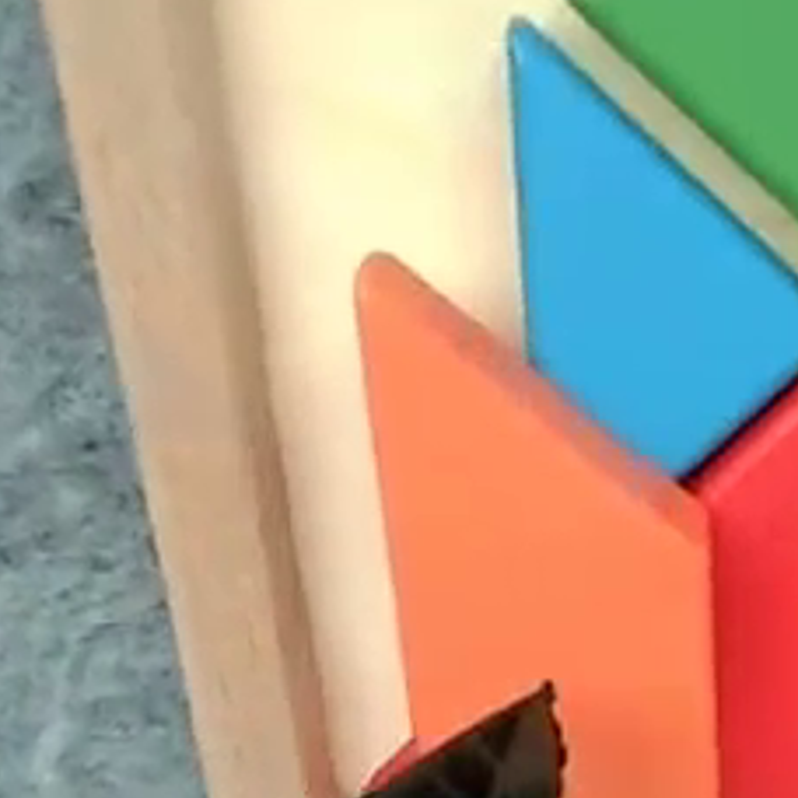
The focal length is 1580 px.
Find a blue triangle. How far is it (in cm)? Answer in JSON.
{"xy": [666, 320], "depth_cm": 12.5}
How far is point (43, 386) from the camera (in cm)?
13.9
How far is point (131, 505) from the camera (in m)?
0.14
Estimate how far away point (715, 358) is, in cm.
12.6
